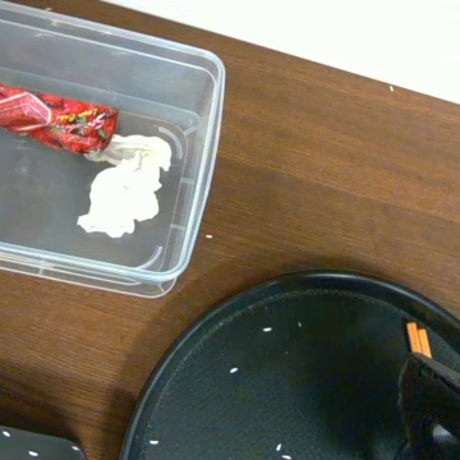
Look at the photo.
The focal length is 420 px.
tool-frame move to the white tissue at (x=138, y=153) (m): left by 0.056 / down by 0.030 / forward by 0.293
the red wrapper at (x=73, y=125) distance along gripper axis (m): 0.313
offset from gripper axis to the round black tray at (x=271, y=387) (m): right by 0.061 / down by 0.207
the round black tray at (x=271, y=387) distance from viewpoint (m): 0.357
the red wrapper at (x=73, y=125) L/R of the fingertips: left
